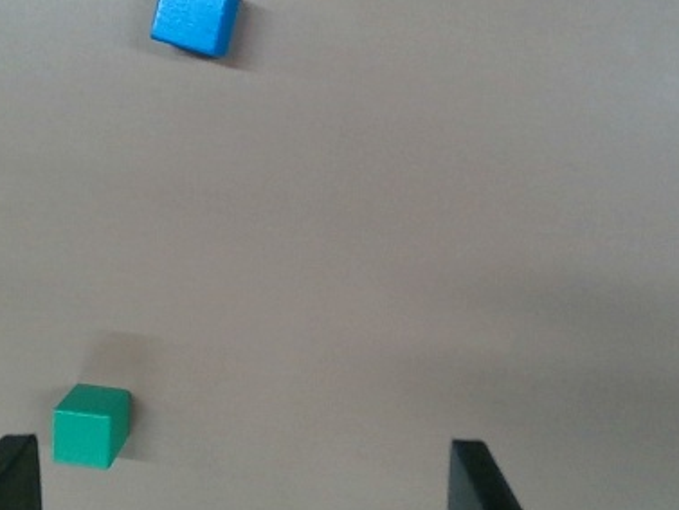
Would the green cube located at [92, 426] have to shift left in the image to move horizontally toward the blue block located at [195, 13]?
no
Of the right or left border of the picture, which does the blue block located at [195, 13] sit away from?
right
